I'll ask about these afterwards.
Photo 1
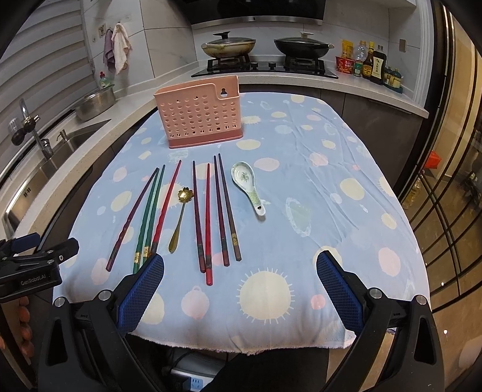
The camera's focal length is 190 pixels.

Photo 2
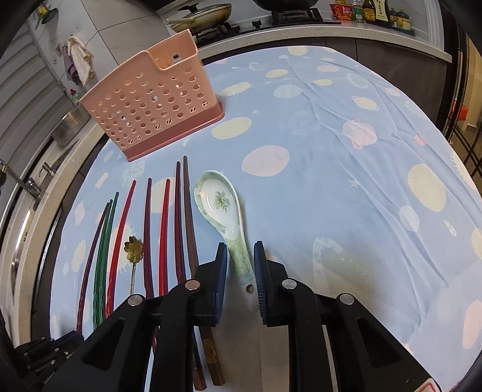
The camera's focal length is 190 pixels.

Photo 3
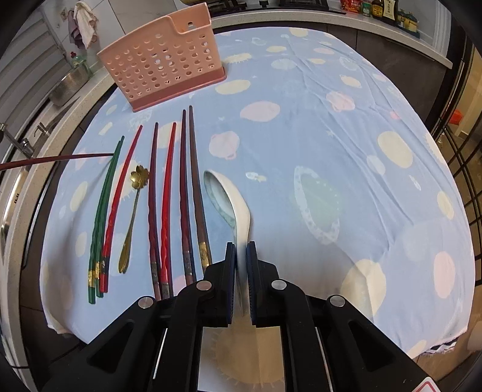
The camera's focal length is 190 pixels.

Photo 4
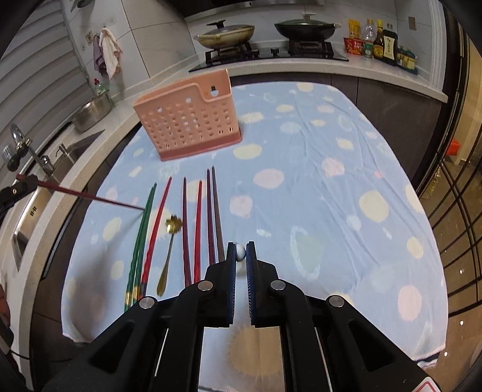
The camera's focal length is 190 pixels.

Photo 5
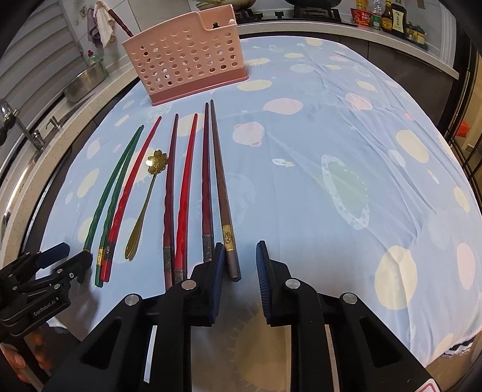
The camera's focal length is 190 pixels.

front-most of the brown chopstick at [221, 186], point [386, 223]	Point [386, 223]
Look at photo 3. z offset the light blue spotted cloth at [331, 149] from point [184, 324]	12 cm
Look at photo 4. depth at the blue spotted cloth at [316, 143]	33 cm
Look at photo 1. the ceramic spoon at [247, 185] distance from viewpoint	32 cm
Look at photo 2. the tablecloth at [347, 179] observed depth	15 cm
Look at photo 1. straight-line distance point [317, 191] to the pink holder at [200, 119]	29 cm
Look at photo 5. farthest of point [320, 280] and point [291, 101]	Point [291, 101]
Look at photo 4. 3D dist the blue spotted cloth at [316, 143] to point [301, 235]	20 cm
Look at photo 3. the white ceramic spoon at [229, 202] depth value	15 cm
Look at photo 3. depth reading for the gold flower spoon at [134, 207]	18 cm
